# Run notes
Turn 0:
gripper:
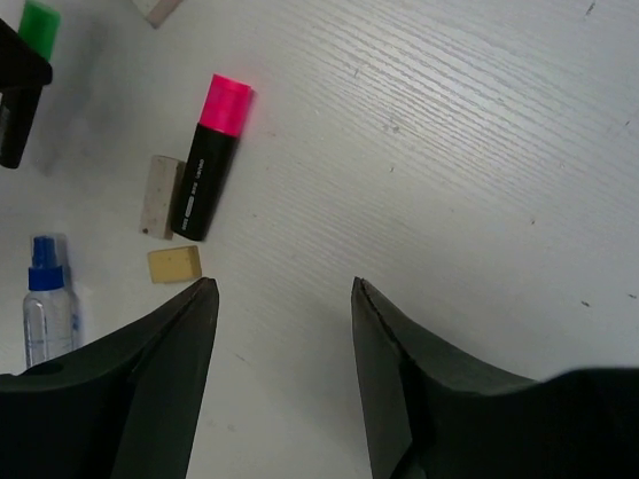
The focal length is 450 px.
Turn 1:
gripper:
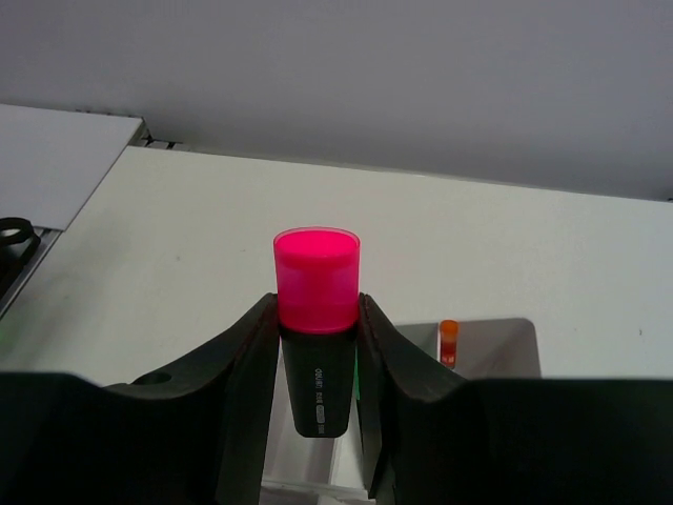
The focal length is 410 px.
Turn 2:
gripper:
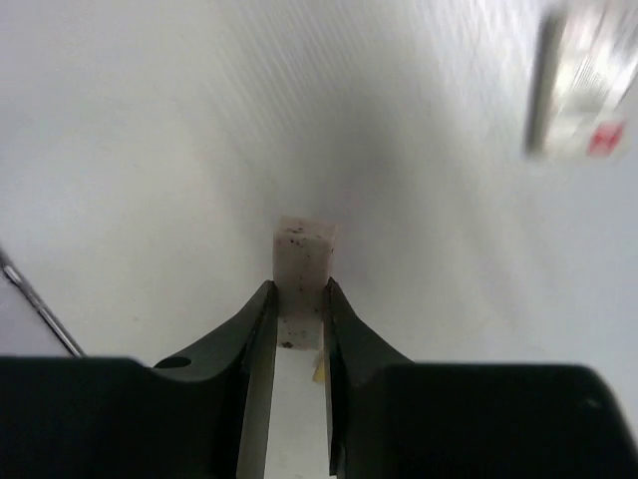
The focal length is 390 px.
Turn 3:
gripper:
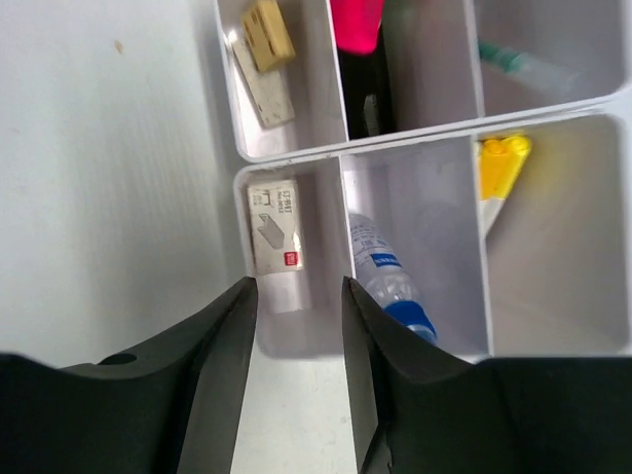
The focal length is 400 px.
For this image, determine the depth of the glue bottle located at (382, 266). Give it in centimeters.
About 20.0 centimeters
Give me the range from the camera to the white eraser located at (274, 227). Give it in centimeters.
About 25.2 centimeters
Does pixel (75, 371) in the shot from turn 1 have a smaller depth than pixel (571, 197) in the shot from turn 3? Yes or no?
No
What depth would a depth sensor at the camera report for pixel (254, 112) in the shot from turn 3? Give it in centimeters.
About 25.6 centimeters
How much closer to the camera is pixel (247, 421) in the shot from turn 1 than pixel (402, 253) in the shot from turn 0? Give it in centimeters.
16.7 centimeters
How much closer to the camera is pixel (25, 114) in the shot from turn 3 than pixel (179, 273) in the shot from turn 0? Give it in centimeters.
5.3 centimeters
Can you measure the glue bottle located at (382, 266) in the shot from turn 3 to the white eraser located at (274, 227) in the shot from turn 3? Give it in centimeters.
About 8.1 centimeters
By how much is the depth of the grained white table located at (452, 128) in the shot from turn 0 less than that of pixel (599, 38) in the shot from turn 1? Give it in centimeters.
12.9 centimeters
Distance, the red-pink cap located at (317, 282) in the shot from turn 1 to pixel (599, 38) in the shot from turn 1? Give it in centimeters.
About 41.8 centimeters
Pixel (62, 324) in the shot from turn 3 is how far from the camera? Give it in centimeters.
About 25.2 centimeters
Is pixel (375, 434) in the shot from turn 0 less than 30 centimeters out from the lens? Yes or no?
Yes
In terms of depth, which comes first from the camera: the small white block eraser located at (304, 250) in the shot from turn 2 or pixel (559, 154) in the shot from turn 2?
The small white block eraser located at (304, 250) in the shot from turn 2
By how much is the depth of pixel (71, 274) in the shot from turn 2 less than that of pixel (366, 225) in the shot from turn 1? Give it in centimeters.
17.1 centimeters
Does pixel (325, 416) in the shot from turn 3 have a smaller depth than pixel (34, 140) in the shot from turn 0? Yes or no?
Yes
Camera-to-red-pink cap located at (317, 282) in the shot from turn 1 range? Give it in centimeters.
About 12.6 centimeters
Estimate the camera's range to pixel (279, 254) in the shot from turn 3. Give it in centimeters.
About 25.5 centimeters
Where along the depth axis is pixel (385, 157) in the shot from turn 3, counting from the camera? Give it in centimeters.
About 22.6 centimeters
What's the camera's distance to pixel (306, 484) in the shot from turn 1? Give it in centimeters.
About 21.4 centimeters
